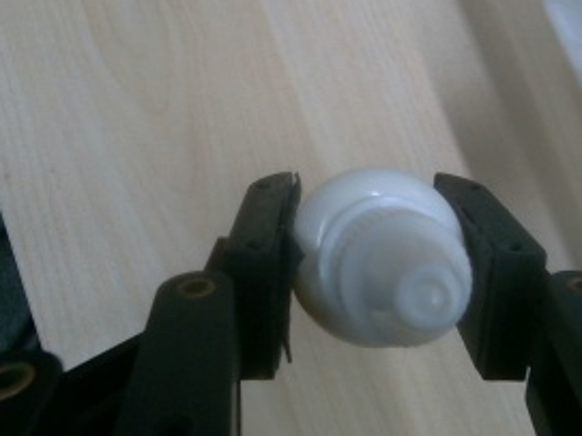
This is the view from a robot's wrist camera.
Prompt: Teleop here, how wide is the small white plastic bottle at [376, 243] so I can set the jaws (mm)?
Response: 28

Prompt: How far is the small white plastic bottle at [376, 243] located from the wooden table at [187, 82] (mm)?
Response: 113

